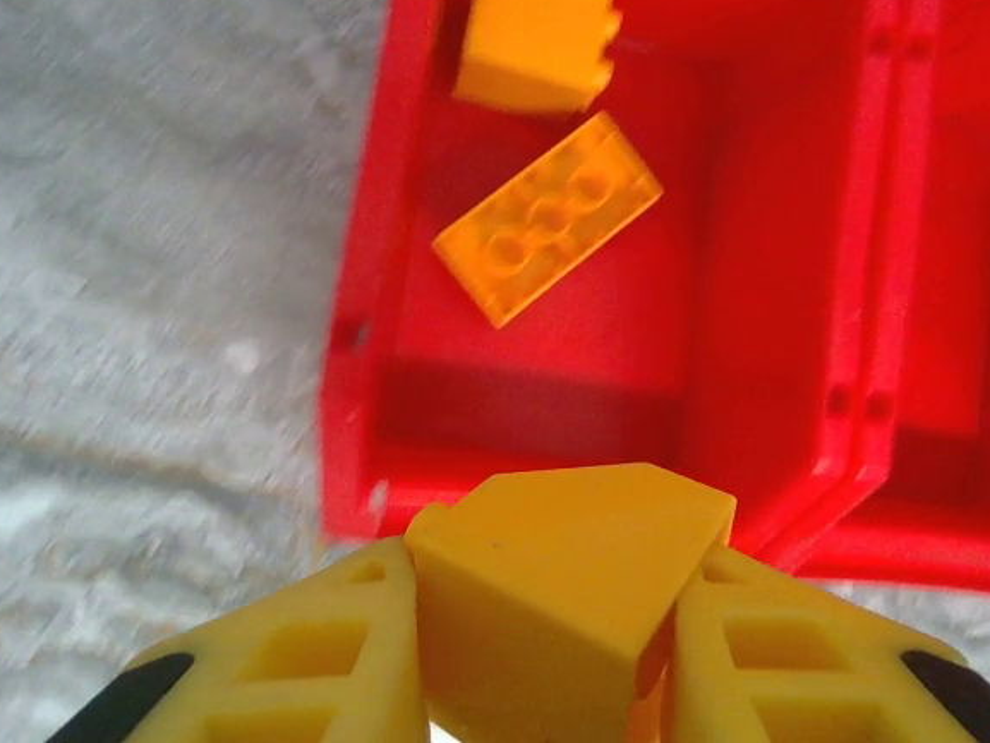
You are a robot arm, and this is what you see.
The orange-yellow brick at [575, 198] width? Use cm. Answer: 3.1cm
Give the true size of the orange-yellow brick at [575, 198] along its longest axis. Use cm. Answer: 6.4cm
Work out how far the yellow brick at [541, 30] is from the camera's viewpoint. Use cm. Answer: 19.0cm
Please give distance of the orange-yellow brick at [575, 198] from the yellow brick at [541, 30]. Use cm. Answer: 4.8cm
